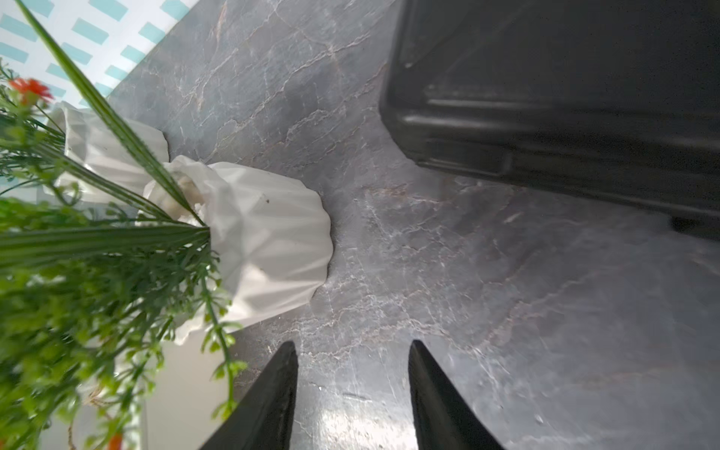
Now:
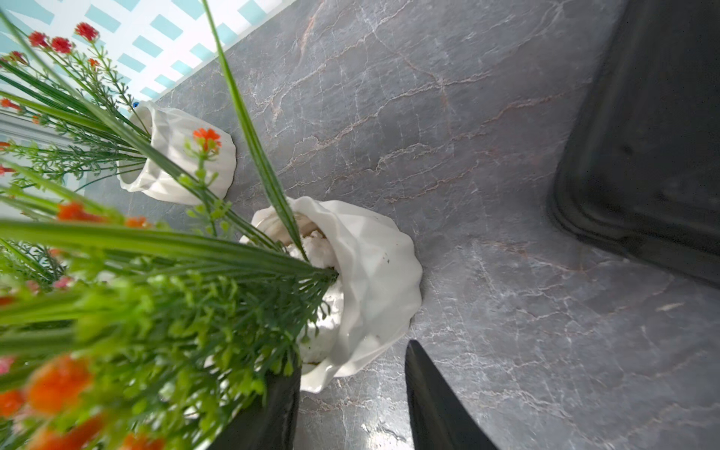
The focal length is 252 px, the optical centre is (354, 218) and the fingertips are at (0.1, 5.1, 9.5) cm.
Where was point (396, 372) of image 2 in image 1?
[314, 327]
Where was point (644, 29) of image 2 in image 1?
out of view
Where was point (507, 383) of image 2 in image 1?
[399, 315]
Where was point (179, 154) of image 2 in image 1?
[100, 151]
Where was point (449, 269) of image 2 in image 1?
[349, 222]
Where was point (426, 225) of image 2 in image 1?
[329, 185]
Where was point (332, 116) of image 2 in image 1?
[247, 97]
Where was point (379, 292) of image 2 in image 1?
[257, 227]
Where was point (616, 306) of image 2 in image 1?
[474, 226]
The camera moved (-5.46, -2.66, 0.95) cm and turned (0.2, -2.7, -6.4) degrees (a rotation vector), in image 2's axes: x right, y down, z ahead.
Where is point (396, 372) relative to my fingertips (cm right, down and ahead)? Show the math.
In image 1: (314, 327)
Lens distortion: small
With the camera's turn undone = (314, 327) rotated by (-0.2, 2.7, 6.4) degrees = (314, 323)
Shift in x = 314 - 396 = -82 px
Pixels from centre = 314 - 354 = -40 px
Depth = (focal length * move right - pixels from centre * move ahead) / shift = (252 * (-5.46) - (-40) * 0.95) / (-82) = (-1375.92 - (-38)) / (-82) = -1337.92 / (-82) = 16.3 cm
Right of the camera: about 2.7 cm
Down from the camera: about 9.3 cm
From the fingertips = (right, down, depth) - fingertips = (2.7, 9.3, 16.3) - (0.1, 5.1, 9.5) = (2.6, 4.2, 6.8) cm
Would closing now pinch that exact spot? no
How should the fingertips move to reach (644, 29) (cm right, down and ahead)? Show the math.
In image 1: out of view, so can't triangulate
Estimated depth: about 7.7 cm
Right of the camera: about 8.9 cm
Down from the camera: about -5.4 cm
From the fingertips = (right, down, depth) - fingertips = (8.9, -5.4, 7.7) - (0.1, 5.1, 9.5) = (8.8, -10.5, -1.8) cm
Would closing now pinch that exact spot? no
